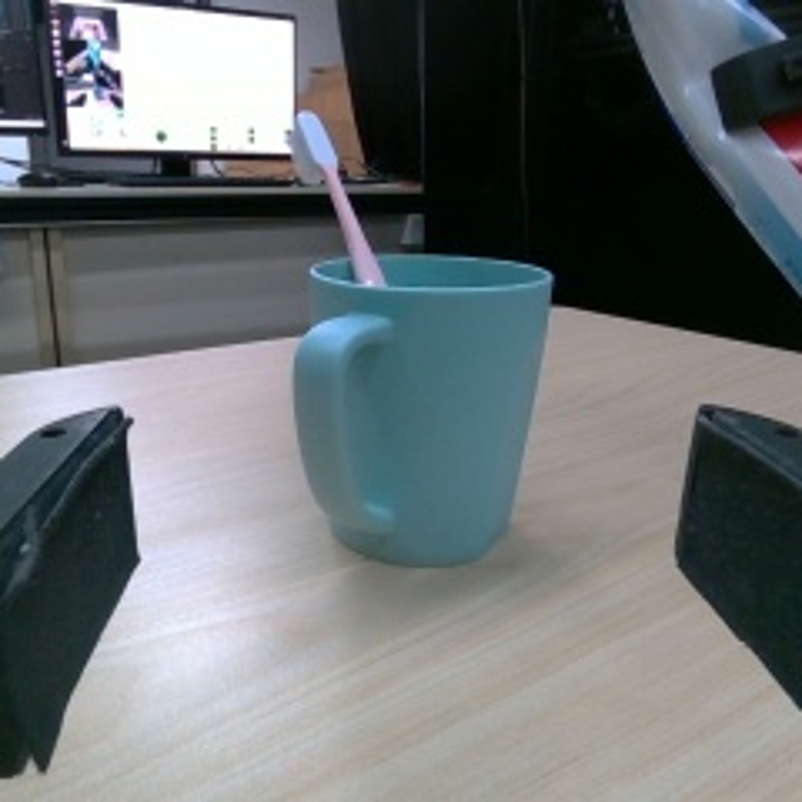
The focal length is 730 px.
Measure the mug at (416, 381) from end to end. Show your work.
Actual span: about 12.6 cm
Edge pixels: (398, 564), (429, 254)
Span in the image = sqrt((429 - 398)^2 + (564 - 254)^2) = 312 px
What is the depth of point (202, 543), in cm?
27.5
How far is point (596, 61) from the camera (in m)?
1.453
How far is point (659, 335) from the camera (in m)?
0.630
